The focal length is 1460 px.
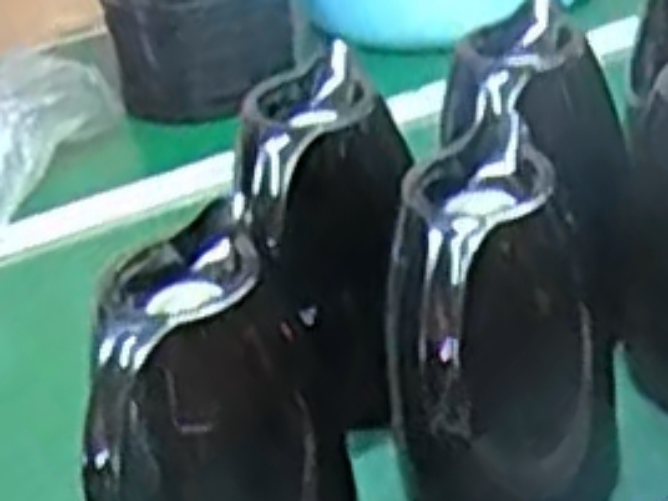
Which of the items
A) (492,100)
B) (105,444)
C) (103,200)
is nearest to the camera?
(105,444)

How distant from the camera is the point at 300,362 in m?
0.823

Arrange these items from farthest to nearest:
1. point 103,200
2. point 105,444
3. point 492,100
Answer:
1. point 103,200
2. point 492,100
3. point 105,444

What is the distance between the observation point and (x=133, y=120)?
1.256 meters

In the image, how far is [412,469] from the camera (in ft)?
2.778

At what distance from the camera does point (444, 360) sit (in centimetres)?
70.7

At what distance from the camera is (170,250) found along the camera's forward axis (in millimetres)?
752

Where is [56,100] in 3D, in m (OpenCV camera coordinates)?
(-0.226, -0.122, 1.214)

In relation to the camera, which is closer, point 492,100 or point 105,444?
point 105,444

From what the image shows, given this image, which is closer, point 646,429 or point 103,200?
point 646,429

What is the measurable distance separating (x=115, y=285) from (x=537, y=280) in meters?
0.250

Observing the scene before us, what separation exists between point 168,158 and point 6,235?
180mm

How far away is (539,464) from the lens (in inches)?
32.70

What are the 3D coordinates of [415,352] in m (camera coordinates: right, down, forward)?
(0.041, 0.052, 0.733)

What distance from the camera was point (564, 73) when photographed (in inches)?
34.28

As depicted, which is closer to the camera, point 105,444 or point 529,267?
point 105,444

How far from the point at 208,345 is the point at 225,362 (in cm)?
1.4

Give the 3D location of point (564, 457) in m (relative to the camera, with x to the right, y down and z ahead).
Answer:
(0.132, 0.119, 0.828)

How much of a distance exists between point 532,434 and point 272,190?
0.668 ft

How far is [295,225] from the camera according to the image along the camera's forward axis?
82.6 centimetres

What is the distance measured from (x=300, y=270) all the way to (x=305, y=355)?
4.8 cm

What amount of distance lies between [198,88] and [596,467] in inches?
22.89

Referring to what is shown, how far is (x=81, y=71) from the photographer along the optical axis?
4.037ft
